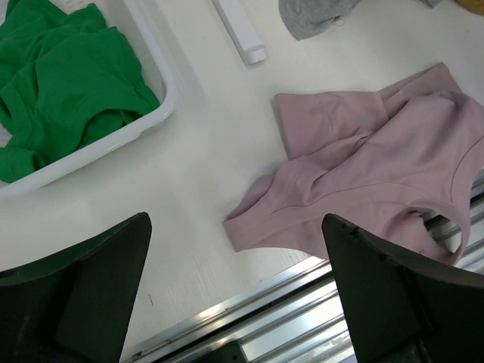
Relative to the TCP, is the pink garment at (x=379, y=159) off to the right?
Yes.
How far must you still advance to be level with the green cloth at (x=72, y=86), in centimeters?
22.1 centimeters.
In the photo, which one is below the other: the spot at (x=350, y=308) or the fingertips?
The spot at (x=350, y=308).
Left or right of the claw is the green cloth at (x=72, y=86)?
Left.
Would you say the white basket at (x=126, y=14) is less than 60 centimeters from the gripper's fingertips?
Yes.
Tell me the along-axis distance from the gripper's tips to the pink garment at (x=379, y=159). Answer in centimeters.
17.9 centimeters.
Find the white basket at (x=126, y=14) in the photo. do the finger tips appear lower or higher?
Lower.
